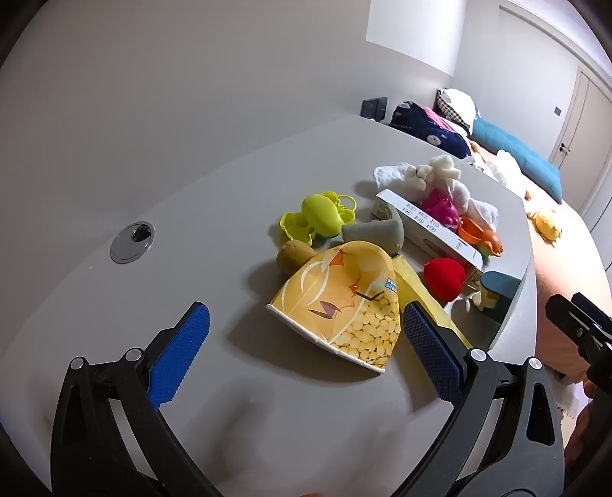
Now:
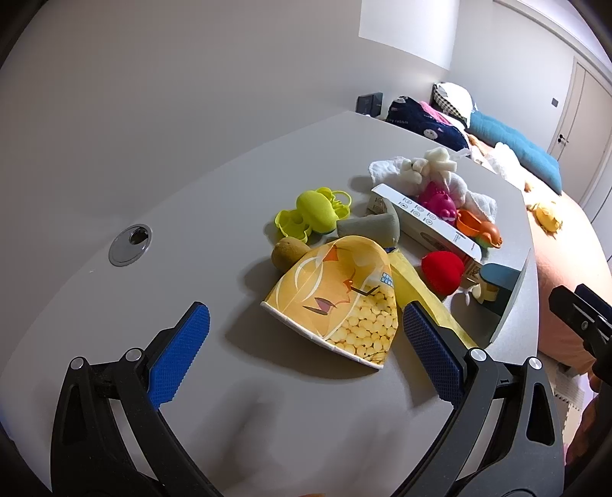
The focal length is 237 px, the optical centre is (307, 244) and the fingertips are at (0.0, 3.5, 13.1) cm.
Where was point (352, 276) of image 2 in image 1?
[357, 281]
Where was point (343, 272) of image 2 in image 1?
[348, 277]
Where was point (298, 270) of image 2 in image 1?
[304, 273]
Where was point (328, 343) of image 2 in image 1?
[332, 347]
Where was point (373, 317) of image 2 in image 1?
[377, 322]
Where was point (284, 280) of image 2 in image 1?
[290, 283]
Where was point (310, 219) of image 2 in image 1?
[316, 223]
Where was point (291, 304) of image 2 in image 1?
[297, 307]
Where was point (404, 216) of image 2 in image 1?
[408, 222]
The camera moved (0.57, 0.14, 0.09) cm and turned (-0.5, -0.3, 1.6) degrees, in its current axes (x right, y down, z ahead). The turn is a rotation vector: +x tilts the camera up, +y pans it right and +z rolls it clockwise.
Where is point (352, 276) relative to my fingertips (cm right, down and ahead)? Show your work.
Same point in image 1: (357, 281)
Lens distortion: small
Without the rotation = (357, 281) rotated by (0.5, 0.3, -1.6) degrees = (359, 277)
Shift in x = 359 − 352 = 7 px, too small to triangulate
Depth by eye ≈ 16.8 cm
Right of the camera = (x − centre x) × depth ÷ focal length = (352 − 307) × 16.8 ÷ 237 = 3.2 cm
Down from the camera = (y − centre y) × depth ÷ focal length = (276 − 244) × 16.8 ÷ 237 = 2.3 cm
From the fingertips = (right, down, depth) − fingertips = (3.2, 2.3, 16.8) − (0.0, 3.5, 13.1) = (3.2, -1.2, 3.7) cm
Between the fingers? no
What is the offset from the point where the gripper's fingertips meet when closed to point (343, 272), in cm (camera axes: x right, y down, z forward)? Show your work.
Same point in image 1: (348, 277)
Lens distortion: small
Without the rotation = (348, 277) rotated by (0.5, 0.3, -1.6) degrees = (350, 274)
Shift in x = 350 − 343 = 7 px, too small to triangulate
Depth by eye ≈ 16.9 cm
Right of the camera = (x − centre x) × depth ÷ focal length = (343 − 307) × 16.9 ÷ 237 = 2.6 cm
Down from the camera = (y − centre y) × depth ÷ focal length = (272 − 244) × 16.9 ÷ 237 = 2.0 cm
From the fingertips = (right, down, depth) − fingertips = (2.6, 2.0, 16.9) − (0.0, 3.5, 13.1) = (2.6, -1.5, 3.8) cm
Between the fingers? no
